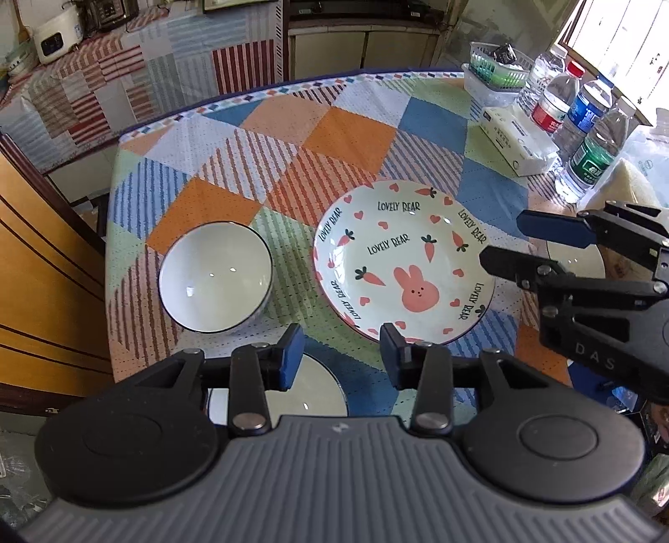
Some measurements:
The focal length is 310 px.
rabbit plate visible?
yes
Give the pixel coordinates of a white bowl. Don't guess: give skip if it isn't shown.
[215, 276]
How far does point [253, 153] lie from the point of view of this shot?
I'd estimate 44.1 centimetres.
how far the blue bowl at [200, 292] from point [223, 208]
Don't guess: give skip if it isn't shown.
skip
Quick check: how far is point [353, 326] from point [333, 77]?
I get 51.2 centimetres.
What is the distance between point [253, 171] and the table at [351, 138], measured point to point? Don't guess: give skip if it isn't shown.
~16.3 centimetres
